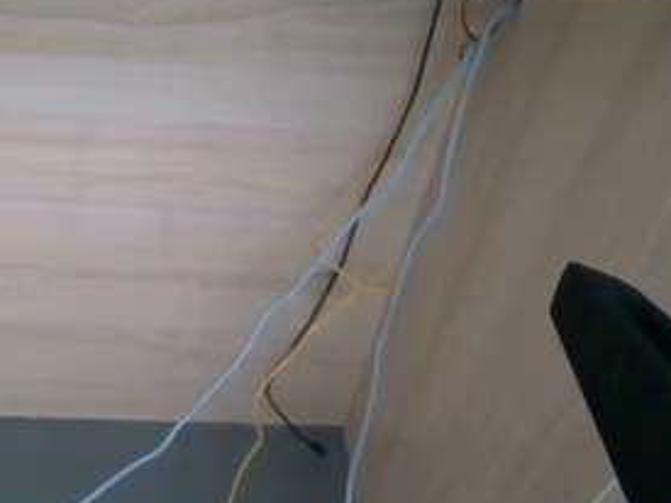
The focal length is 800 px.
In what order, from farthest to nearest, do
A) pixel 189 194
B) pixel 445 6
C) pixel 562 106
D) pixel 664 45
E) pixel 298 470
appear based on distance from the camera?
1. pixel 298 470
2. pixel 189 194
3. pixel 445 6
4. pixel 562 106
5. pixel 664 45

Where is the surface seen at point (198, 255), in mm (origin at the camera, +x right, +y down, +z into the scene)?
(-167, 8, 1016)

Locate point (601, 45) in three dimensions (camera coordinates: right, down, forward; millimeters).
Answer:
(193, -150, 686)

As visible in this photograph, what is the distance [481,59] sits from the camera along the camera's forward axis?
875 millimetres

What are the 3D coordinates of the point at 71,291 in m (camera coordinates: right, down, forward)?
(-0.332, 0.053, 1.026)

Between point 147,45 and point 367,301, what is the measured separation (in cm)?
44.4

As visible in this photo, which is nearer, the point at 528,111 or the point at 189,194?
the point at 528,111

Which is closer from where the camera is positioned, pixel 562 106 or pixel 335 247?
pixel 562 106

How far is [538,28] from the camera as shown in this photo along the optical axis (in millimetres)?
779

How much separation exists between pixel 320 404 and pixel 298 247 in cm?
30.3

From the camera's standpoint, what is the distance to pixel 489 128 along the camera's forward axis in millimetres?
854

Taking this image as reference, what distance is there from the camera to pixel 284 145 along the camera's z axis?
93.4 cm

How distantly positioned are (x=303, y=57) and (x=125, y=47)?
0.586 ft

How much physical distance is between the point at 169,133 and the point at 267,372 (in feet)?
1.345

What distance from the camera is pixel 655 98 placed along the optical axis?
24.33 inches

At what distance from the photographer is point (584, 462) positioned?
653 mm

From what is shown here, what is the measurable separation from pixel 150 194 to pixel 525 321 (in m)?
0.437

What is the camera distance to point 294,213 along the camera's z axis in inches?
39.22

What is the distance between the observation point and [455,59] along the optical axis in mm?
882

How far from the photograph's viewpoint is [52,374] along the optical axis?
1.115m

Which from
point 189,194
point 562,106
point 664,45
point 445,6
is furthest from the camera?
point 189,194

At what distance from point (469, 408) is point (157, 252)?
0.408 metres
